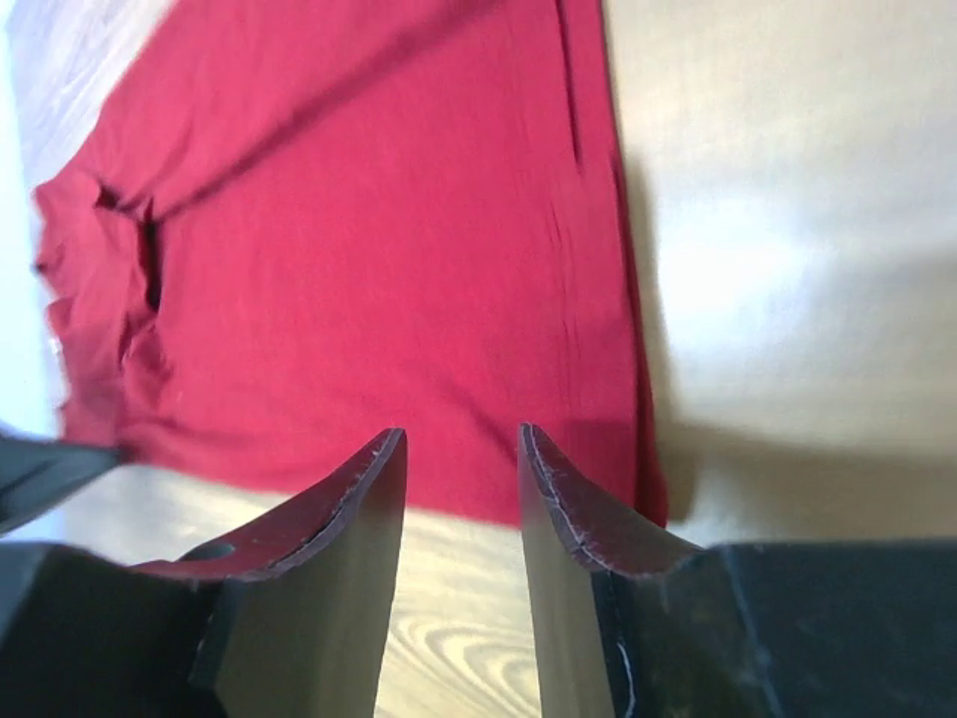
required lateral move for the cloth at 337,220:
left
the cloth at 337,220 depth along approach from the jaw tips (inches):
5.1
